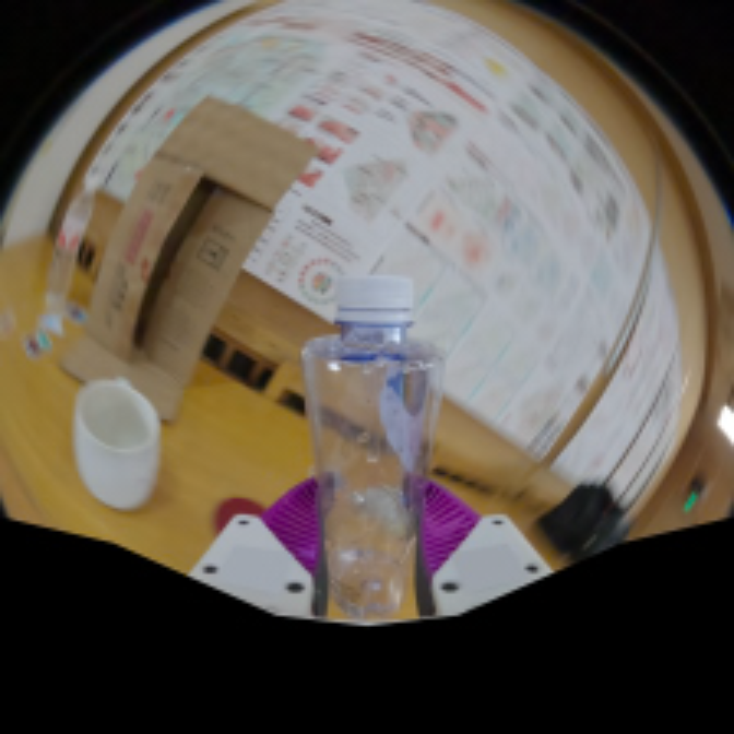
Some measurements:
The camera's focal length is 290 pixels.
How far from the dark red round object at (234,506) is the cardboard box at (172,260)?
Roughly 13.8 inches.
